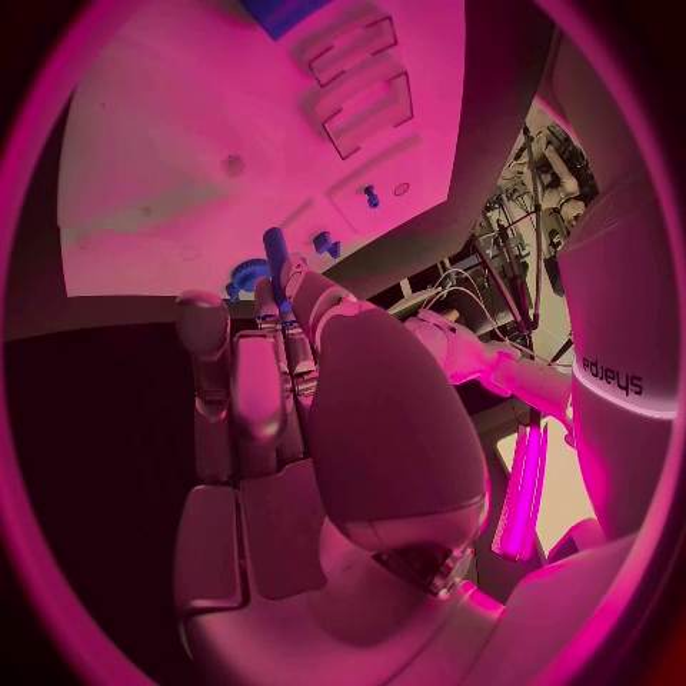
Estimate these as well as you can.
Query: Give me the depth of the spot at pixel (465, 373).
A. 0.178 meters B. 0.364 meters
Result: B.
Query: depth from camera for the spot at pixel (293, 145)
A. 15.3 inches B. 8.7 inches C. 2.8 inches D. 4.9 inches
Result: D.
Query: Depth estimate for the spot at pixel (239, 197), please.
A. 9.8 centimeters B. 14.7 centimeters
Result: B.
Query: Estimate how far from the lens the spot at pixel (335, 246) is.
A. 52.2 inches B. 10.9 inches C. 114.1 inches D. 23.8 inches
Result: B.
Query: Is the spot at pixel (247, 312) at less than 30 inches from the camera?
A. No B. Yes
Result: B.
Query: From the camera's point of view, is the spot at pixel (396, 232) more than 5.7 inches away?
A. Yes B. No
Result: A.
